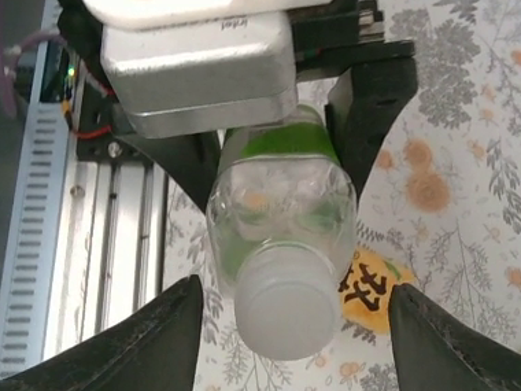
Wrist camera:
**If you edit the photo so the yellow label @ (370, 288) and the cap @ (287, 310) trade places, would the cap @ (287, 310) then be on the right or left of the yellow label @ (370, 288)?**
right

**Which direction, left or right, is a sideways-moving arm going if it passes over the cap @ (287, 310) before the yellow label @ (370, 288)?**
right

